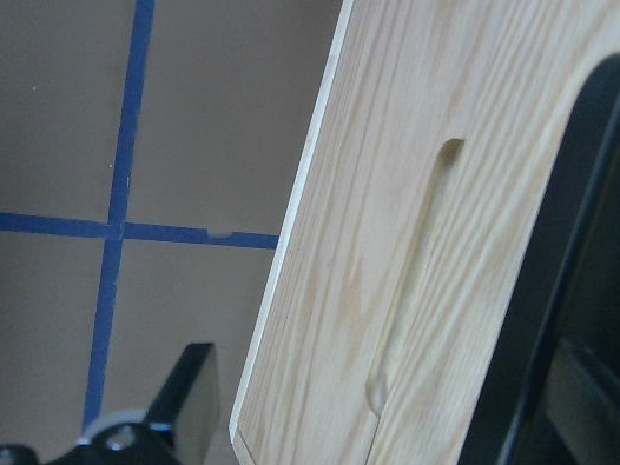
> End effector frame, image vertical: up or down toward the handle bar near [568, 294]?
up
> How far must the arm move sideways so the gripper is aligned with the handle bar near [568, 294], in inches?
right 1.7 inches
